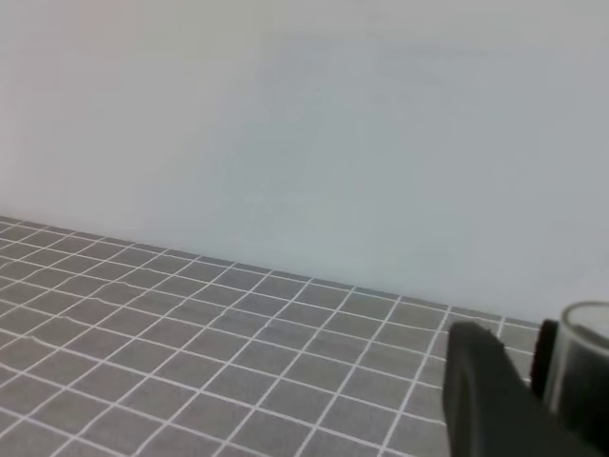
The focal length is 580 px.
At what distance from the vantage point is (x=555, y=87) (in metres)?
0.441

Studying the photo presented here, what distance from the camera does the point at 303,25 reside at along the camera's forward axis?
507 millimetres

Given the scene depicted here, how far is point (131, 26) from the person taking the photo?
0.582 meters

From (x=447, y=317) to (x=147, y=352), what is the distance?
25.9 cm

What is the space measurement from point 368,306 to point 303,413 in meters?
0.163

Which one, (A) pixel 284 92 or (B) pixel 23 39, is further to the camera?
(B) pixel 23 39

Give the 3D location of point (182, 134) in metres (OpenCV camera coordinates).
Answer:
(-0.117, -0.115, 0.606)

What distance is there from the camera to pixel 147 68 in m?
0.594

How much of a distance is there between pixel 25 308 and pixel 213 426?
255mm

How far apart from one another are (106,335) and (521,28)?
0.411 meters

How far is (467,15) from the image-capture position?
0.448 m

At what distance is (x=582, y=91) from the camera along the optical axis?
43.4 centimetres

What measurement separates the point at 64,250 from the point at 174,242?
4.99 inches

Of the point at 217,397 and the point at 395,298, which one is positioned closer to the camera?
the point at 217,397

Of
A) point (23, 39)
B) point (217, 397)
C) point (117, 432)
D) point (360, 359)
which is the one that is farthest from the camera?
point (23, 39)

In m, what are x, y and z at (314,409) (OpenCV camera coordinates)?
(0.014, 0.114, 0.402)

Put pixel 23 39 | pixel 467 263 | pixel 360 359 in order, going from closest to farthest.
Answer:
pixel 360 359 → pixel 467 263 → pixel 23 39

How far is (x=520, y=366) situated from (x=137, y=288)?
0.357 meters

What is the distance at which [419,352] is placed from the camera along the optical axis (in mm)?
465

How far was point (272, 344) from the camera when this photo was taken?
0.480 meters

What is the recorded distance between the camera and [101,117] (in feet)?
2.111

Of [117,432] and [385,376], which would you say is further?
[385,376]

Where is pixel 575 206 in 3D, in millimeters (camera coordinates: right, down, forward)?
(224, -31, 465)
